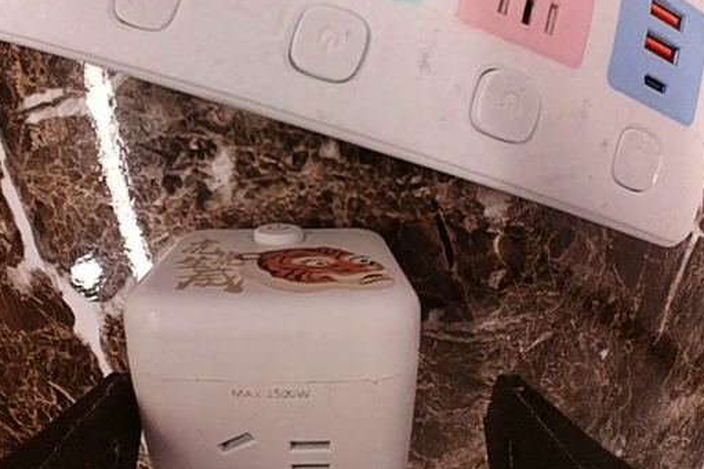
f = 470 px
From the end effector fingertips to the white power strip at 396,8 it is 8.7 cm.
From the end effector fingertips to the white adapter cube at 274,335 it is 2.9 cm.
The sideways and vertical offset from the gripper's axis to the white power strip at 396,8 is 1.7 cm to the right and 7.6 cm up.
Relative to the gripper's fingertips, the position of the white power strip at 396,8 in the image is higher.
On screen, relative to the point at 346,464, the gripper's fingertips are higher.
